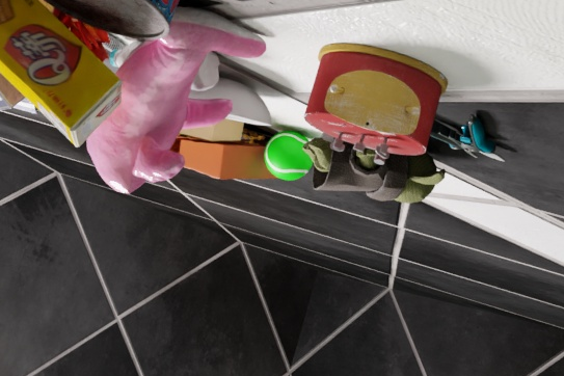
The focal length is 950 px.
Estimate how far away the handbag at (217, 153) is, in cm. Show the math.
Edges: (173, 147), (266, 142)
Actual span ~ 12.9 cm
Apparent span = sqrt((266 - 173)**2 + (147 - 142)**2) = 93 px
Distance = focal length * actual span / apparent span = 950 * 12.9 / 93 = 131.8 cm
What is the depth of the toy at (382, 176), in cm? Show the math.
Edges: (304, 150), (444, 173)
Actual span ~ 16.5 cm
Apparent span = sqrt((444 - 304)**2 + (173 - 150)**2) = 142 px
Distance = focal length * actual span / apparent span = 950 * 16.5 / 142 = 110.4 cm
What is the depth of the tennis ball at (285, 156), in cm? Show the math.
Edges: (288, 131), (288, 181)
Actual span ~ 6.5 cm
Apparent span = 181 - 131 = 50 px
Distance = focal length * actual span / apparent span = 950 * 6.5 / 50 = 123.5 cm
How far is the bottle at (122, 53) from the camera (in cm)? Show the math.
Edges: (111, 57), (219, 74)
Actual span ~ 11.9 cm
Apparent span = sqrt((219 - 111)**2 + (74 - 57)**2) = 109 px
Distance = focal length * actual span / apparent span = 950 * 11.9 / 109 = 103.7 cm
